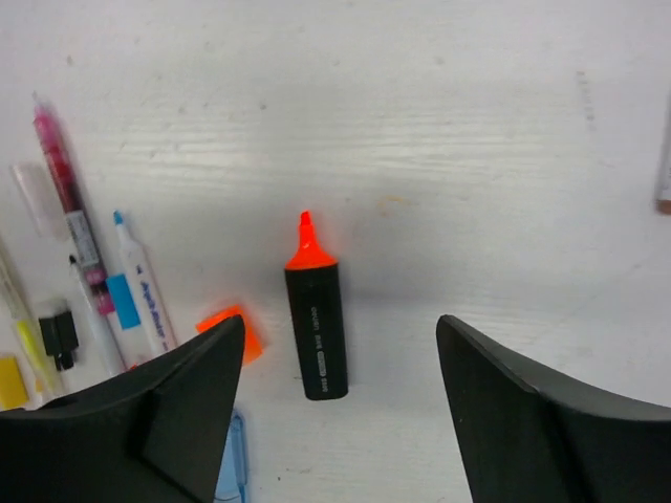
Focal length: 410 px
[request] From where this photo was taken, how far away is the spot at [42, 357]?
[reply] 9 in
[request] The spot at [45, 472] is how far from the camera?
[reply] 2 in
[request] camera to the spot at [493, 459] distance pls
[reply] 4 in
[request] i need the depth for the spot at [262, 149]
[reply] 8 in
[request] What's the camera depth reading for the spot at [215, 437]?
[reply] 5 in
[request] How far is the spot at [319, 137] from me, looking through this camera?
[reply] 8 in
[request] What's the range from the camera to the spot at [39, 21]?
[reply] 8 in
